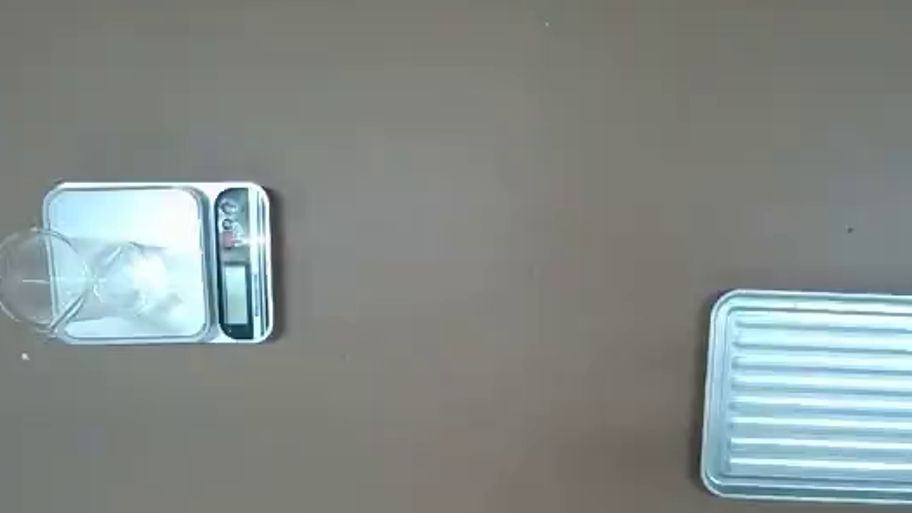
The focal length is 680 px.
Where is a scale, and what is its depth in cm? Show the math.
Position in the image: (204, 232)
Endpoints: (158, 183), (158, 343)
Span in the image = 343 - 183 = 160 px
Physical span: about 14.7 cm
Depth = focal length * physical span / span in the image = 680 * 14.7 / 160 = 62.5 cm
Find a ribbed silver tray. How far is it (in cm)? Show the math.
Position in the image: (841, 397)
Endpoints: (840, 499), (847, 294)
Span in the image = sqrt((847 - 840)^2 + (499 - 294)^2) = 205 px
Physical span: about 19.6 cm
Depth = focal length * physical span / span in the image = 680 * 19.6 / 205 = 65.0 cm
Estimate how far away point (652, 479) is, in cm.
65.5
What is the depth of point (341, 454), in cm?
65.8
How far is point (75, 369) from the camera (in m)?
0.652
